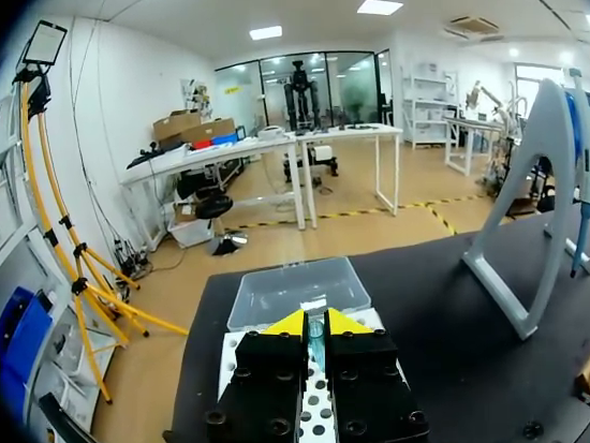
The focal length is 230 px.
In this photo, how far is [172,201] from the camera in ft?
8.682

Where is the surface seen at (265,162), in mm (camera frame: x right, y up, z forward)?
(-529, 1038, 3917)

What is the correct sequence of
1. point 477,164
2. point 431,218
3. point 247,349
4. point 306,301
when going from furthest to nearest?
point 477,164 > point 431,218 > point 306,301 > point 247,349

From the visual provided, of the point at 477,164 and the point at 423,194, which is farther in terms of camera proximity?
the point at 477,164

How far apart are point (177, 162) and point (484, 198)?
116.96 inches

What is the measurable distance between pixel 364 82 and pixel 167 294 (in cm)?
580.8

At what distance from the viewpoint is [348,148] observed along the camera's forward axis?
4.139 meters

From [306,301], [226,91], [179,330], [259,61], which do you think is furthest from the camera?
[226,91]

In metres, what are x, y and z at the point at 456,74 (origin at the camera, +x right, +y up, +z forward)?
(3.313, 3.187, 3.155)

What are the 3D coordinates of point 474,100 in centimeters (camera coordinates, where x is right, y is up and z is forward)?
(213.2, 151.4, 182.6)

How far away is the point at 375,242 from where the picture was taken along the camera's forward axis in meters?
1.584

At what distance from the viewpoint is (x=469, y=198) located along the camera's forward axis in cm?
189.5

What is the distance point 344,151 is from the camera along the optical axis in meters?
3.947

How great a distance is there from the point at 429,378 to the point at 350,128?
177.9cm

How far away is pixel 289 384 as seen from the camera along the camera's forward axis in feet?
0.205

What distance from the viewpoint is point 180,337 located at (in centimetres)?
108.3

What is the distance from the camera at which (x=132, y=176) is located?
4.965 ft

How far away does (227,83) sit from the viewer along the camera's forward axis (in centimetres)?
474.1

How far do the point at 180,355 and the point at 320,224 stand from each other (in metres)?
1.451

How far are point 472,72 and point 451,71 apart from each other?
0.690 m

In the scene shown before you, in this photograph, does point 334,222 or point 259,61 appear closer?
point 334,222

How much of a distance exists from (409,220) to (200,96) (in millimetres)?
4221
